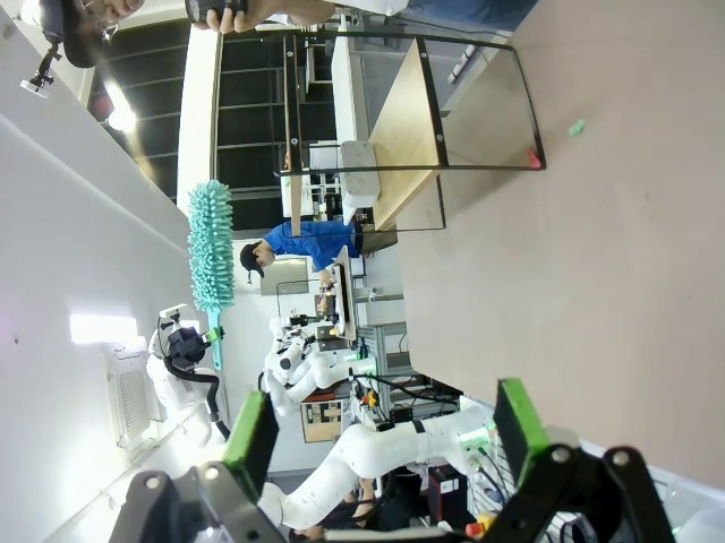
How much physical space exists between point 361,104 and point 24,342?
87.57 inches

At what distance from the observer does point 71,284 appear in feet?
6.817

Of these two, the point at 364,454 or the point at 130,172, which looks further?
the point at 130,172

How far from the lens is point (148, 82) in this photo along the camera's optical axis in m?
5.166

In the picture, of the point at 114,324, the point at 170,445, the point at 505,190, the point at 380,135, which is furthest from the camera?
the point at 170,445

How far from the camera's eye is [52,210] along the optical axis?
73.55 inches

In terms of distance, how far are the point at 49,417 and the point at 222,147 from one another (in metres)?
4.925

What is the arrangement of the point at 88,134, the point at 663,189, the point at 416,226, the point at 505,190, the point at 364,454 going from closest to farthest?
the point at 663,189, the point at 505,190, the point at 364,454, the point at 416,226, the point at 88,134

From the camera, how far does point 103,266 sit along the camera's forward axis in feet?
8.324

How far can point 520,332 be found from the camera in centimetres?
61.2

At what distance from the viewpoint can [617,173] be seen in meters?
0.369

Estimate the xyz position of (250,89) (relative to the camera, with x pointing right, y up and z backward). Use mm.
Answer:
(-1702, 2886, -5550)

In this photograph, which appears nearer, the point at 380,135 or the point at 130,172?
the point at 380,135

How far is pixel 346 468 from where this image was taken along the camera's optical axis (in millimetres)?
996

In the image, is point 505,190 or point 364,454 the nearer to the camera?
point 505,190

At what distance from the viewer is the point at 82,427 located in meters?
1.928

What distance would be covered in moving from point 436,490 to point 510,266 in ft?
6.430

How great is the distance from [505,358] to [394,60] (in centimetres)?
255.8

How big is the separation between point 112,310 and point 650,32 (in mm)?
3230

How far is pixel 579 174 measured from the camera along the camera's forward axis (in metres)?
0.437

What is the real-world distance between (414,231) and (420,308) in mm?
216

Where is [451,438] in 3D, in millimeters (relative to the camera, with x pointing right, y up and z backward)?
(234, -421, -1009)

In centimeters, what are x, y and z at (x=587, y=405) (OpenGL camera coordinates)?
(28.5, -16.0, -44.6)
